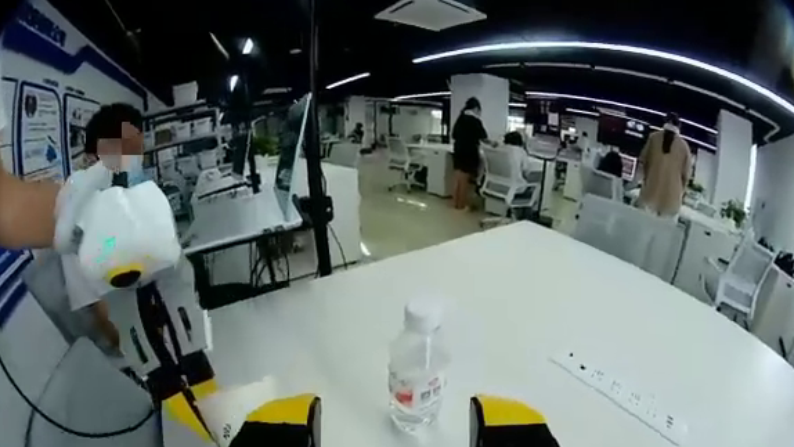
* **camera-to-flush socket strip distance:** 31.3 centimeters
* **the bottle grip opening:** 5.5 centimeters
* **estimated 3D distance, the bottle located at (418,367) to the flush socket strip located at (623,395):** 36.1 centimeters
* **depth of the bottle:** 25.8 centimeters
